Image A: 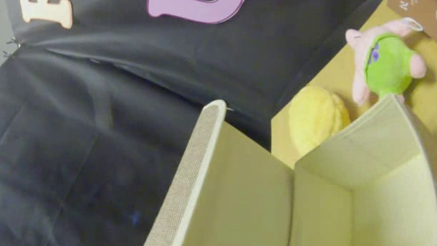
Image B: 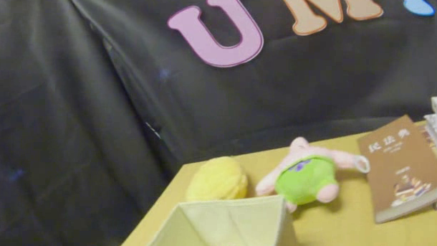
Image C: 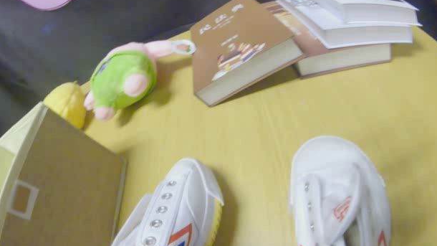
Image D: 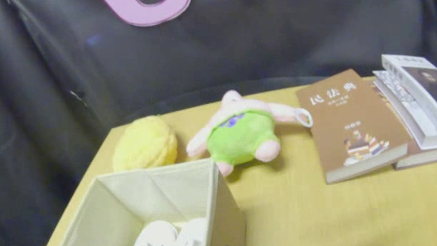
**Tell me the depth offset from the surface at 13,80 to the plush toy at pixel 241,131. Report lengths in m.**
Around -0.173 m.

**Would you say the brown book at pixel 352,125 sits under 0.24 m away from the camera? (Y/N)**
N.

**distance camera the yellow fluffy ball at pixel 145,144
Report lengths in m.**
Around 0.494 m.

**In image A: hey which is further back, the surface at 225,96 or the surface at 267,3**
The surface at 225,96.

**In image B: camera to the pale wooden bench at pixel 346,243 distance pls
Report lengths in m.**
Around 0.329 m.

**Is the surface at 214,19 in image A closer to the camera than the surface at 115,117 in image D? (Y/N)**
Y.

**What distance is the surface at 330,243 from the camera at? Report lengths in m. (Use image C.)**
Around 0.131 m.

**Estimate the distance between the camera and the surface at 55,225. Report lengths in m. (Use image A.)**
Around 0.526 m.

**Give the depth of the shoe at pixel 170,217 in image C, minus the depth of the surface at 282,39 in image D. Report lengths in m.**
-0.560 m.

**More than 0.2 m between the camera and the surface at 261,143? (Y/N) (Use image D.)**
Y.

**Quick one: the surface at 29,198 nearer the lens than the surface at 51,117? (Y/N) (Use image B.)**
Y.

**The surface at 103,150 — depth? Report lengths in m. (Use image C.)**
Around 0.320 m.

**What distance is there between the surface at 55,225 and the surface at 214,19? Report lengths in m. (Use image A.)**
Around 0.941 m.

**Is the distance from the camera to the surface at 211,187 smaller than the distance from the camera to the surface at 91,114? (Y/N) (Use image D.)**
Y.

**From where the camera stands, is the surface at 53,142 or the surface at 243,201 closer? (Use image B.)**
The surface at 243,201.

